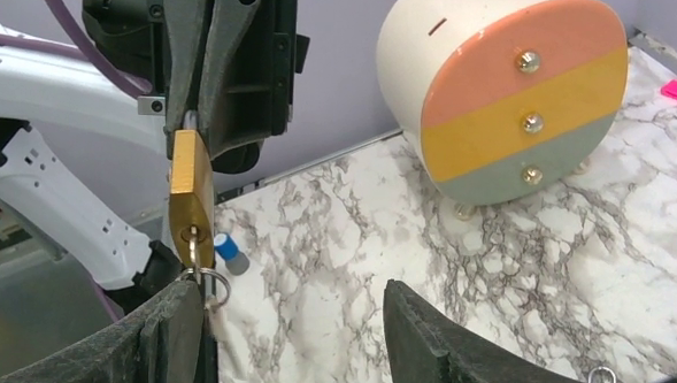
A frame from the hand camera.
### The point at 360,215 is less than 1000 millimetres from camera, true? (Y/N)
Y.

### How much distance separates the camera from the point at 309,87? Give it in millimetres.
Looking through the camera, the point at 309,87 is about 797 millimetres away.

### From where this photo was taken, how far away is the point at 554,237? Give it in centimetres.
The camera sees the point at 554,237 at a depth of 59.9 centimetres.

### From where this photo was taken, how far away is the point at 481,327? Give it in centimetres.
The point at 481,327 has a depth from the camera of 54.5 centimetres.

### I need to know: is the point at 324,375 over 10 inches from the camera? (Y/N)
Y.

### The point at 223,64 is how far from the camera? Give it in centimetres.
The estimated depth of the point at 223,64 from the camera is 19.7 centimetres.

